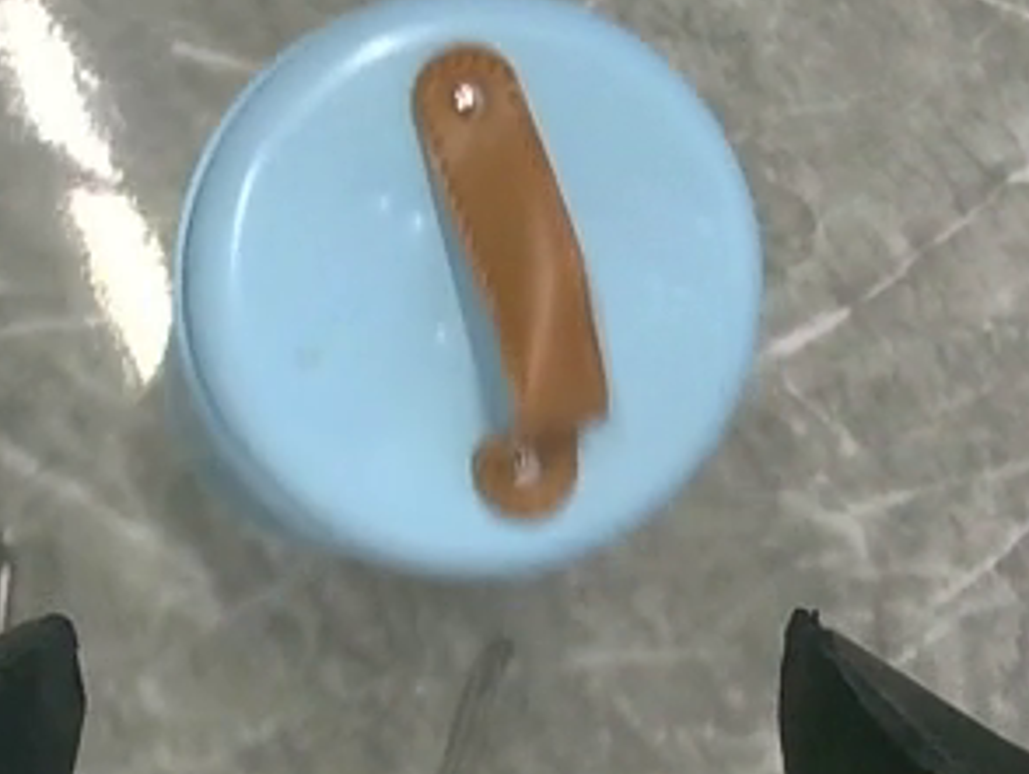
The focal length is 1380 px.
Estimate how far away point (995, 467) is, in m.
0.47
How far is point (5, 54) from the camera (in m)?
0.39
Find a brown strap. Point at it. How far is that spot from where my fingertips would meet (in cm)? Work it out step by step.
Where the fingertips would meet: pixel (421, 653), depth ≈ 14.9 cm
Brown strap: pixel (488, 159), depth ≈ 23.5 cm
Ahead = object depth - fingertip depth = 23.5 - 14.9 = 8.6 cm
Right of the fingertips ≈ 0.8 cm
Down from the fingertips ≈ -7.4 cm
Total distance = sqrt(ahead^2 + right^2 + down^2) = sqrt(8.6^2 + 0.8^2 + (-7.4)^2) = 11.4 cm
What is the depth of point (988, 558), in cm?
46.2
